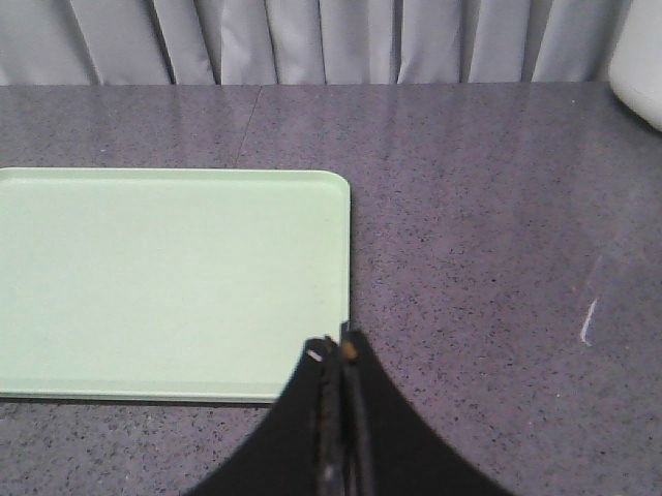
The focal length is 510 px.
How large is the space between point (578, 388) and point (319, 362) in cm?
27.9

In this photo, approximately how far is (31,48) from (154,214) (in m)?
0.428

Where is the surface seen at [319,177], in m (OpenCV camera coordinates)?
(-0.009, -0.058, 0.506)

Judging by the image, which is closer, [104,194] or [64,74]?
[104,194]

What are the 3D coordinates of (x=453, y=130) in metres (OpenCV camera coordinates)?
(0.147, -0.123, 0.596)

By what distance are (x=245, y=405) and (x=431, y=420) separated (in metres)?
0.113

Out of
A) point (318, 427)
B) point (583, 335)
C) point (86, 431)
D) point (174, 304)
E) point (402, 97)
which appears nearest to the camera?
point (318, 427)

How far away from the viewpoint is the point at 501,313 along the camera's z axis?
1.209 feet

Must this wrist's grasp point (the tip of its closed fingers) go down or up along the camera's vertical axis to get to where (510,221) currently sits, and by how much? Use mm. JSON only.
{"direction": "up", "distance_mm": 45}

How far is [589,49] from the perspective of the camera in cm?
67.8

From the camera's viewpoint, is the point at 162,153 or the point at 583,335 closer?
the point at 583,335

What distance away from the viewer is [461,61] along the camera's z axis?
69.9 centimetres

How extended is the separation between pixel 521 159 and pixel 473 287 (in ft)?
0.703

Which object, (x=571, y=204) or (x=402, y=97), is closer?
(x=571, y=204)

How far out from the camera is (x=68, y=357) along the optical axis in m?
0.345

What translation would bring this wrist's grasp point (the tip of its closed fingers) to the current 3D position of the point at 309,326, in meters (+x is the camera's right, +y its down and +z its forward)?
(-0.016, 0.032, 0.244)

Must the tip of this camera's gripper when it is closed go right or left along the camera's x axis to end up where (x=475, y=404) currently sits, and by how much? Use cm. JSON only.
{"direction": "right", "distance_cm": 8.7}

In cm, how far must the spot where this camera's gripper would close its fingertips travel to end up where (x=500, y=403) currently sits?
23.1

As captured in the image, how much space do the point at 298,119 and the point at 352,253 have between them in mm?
266

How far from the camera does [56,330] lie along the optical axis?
362 mm

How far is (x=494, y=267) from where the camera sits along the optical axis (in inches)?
16.05

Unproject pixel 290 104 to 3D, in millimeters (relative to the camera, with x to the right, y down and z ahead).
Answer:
(-49, -171, 664)

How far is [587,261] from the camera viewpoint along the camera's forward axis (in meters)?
0.411

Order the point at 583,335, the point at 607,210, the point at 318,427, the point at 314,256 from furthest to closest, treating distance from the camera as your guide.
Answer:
1. the point at 607,210
2. the point at 314,256
3. the point at 583,335
4. the point at 318,427

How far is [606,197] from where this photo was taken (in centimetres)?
48.0

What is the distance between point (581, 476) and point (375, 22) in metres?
0.568

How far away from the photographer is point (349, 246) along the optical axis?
432 millimetres
